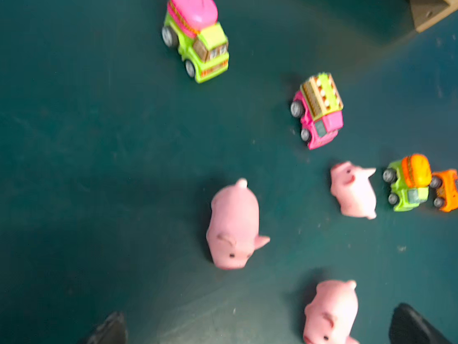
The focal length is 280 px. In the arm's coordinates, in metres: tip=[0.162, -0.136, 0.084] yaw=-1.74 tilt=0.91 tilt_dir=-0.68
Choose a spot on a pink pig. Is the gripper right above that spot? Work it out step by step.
Pink pig: at (233, 230)
Spot straight below the gripper: (177, 296)
Offset right in the picture ≈ 0.021 m
Offset up in the picture ≈ 0.032 m
Picture right, in the arm's axes = (cos(yaw), sin(yaw)) = (cos(-1.74), sin(-1.74)) = (-0.168, -0.986)
Picture up, in the arm's axes = (-sin(yaw), cos(yaw)) = (0.986, -0.168)
Move = offset right · picture right + offset up · picture up = 0.021 · (-0.168, -0.986) + 0.032 · (0.986, -0.168) = (0.028, -0.026) m
New position = tip + move = (0.162, -0.136) + (0.028, -0.026) = (0.190, -0.162) m
Distance to move = √(0.028² + (-0.026)²) = 0.038 m
Lined up (within 0.02 m)? 0.038 ≥ 0.02, so no
